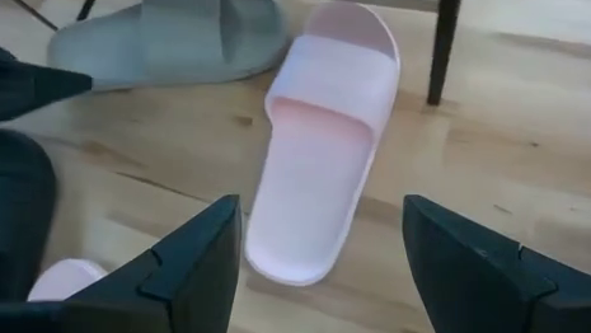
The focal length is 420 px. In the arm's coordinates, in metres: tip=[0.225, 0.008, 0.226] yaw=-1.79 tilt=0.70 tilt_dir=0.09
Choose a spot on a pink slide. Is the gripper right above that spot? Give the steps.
Pink slide: at (320, 150)
Going straight down, the gripper lands at: (382, 254)
Error right in the image ≈ -0.044 m
Error up in the image ≈ 0.082 m
Image right, in the arm's axes = (cos(yaw), sin(yaw)) = (cos(-1.79), sin(-1.79)) = (-0.217, -0.976)
Image up, in the arm's axes = (-sin(yaw), cos(yaw)) = (0.976, -0.217)
Move = error right × image right + error up × image up = -0.044 × (-0.217, -0.976) + 0.082 × (0.976, -0.217) = (0.090, 0.025) m
Goal = tip + move = (0.225, 0.008) + (0.090, 0.025) = (0.315, 0.033) m
Length of the move = √(0.090² + 0.025²) = 0.093 m
Lined up (within 0.02 m)? 0.093 ≥ 0.02, so no
